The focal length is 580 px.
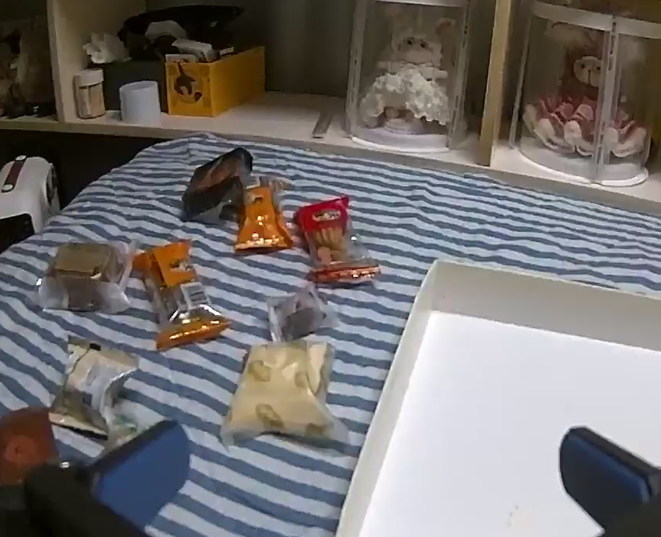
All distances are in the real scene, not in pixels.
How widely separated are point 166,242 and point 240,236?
3.21 inches

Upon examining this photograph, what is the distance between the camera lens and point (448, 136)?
0.767 metres

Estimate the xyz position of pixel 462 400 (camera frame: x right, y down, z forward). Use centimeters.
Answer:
(9.9, 9.9, 42.0)

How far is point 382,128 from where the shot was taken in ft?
2.562

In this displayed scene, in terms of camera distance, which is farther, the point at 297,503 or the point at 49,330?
the point at 49,330

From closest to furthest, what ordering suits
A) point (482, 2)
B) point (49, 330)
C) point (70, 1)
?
point (49, 330), point (482, 2), point (70, 1)

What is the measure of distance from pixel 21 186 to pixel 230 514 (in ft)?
2.156

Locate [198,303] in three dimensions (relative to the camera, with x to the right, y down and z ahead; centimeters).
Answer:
(-10.7, 2.7, 45.9)

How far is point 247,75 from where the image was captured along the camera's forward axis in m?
0.971

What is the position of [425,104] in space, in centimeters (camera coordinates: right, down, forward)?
(12.4, -22.1, 74.4)

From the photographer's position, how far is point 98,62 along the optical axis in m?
0.901

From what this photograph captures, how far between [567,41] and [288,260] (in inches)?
19.43

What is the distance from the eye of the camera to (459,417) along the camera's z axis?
15.92 inches

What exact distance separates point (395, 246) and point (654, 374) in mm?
281

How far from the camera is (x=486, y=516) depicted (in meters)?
0.333

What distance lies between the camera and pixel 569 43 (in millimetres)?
702

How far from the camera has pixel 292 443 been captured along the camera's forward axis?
389mm

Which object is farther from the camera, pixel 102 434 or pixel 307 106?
pixel 307 106

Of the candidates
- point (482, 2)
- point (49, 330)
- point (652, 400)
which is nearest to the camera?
point (652, 400)

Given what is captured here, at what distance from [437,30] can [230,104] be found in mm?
382

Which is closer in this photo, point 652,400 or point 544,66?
point 652,400

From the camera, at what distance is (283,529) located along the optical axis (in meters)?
0.331

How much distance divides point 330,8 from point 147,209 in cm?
57.8
